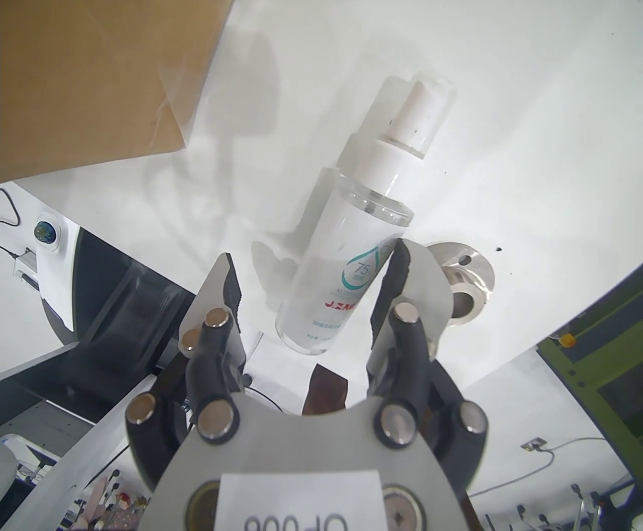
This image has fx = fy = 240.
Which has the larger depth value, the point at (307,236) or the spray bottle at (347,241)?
point at (307,236)
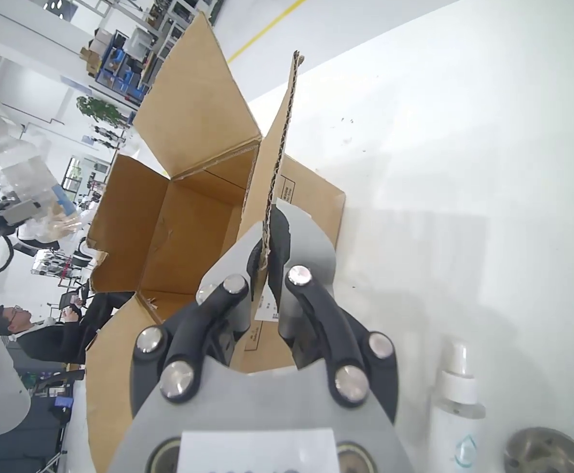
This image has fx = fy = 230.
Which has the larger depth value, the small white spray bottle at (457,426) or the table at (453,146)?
table
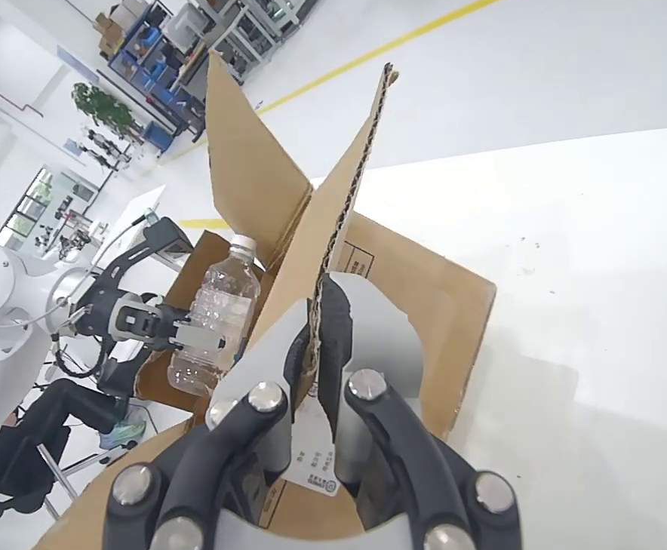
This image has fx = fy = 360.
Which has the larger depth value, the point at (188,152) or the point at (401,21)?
point at (188,152)
